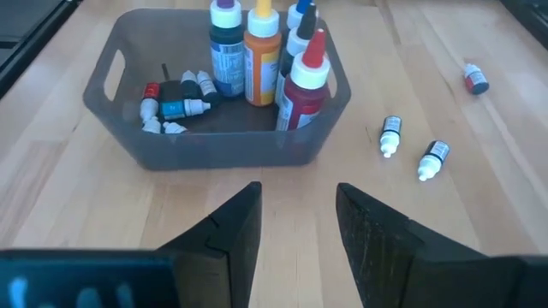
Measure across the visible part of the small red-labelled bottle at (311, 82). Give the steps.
True size ≈ 3.0 cm
Endpoints: (287, 77), (326, 85)
Apparent size = √((326 − 287)² + (85 − 77)²) = 40 px
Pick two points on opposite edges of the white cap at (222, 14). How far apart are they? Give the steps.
True size ≈ 2.7 cm
Endpoints: (210, 14), (241, 14)
Apparent size = 241 − 210 = 31 px
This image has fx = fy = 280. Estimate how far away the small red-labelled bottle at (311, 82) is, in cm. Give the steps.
Depth = focal length × true size ÷ apparent size = 280 × 3.0 ÷ 40 = 21.0 cm
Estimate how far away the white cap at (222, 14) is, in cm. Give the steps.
Depth = focal length × true size ÷ apparent size = 280 × 2.7 ÷ 31 = 24.4 cm
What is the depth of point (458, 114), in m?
0.320
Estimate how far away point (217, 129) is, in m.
0.278
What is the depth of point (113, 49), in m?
0.231
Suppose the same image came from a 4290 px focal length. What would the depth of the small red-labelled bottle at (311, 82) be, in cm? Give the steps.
Depth = focal length × true size ÷ apparent size = 4290 × 3.0 ÷ 40 = 321.8 cm
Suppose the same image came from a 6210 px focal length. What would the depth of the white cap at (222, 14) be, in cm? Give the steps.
Depth = focal length × true size ÷ apparent size = 6210 × 2.7 ÷ 31 = 540.9 cm
